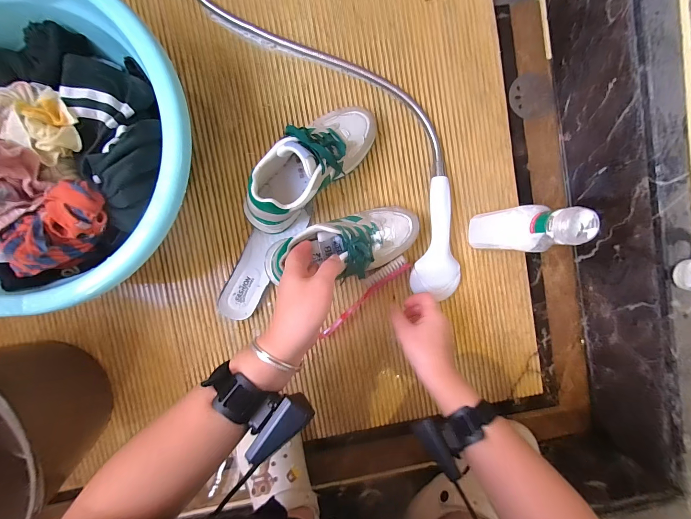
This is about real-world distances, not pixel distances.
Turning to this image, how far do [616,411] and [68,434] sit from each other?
2.876ft

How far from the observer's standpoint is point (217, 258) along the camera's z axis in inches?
19.26

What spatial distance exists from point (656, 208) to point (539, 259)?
0.561ft

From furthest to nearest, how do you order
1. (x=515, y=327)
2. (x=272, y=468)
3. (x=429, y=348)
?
(x=515, y=327) > (x=272, y=468) > (x=429, y=348)

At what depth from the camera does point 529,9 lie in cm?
50.1

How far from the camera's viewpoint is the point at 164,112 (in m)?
0.32

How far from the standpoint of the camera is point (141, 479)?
0.24m

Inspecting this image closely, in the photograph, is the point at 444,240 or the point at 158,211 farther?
the point at 444,240

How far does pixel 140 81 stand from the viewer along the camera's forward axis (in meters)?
0.34

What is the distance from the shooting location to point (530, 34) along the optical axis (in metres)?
0.50

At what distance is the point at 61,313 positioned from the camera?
1.537ft

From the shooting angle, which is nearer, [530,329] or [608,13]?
[608,13]

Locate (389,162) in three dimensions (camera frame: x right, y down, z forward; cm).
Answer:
(7.4, -16.2, 49.4)

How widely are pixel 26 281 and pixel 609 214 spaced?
79.2 centimetres

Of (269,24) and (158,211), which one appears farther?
(269,24)

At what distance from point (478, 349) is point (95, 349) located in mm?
644

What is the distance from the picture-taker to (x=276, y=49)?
1.525 feet

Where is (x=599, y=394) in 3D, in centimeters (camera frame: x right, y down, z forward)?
(46.3, 24.5, 53.6)

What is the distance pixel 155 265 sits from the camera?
47.9cm

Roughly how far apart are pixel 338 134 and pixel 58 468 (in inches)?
23.68

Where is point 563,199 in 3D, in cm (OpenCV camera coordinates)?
(38.8, -10.7, 52.3)

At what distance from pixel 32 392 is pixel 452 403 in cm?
55.7

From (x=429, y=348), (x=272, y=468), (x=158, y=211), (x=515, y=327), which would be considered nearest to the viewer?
(x=158, y=211)
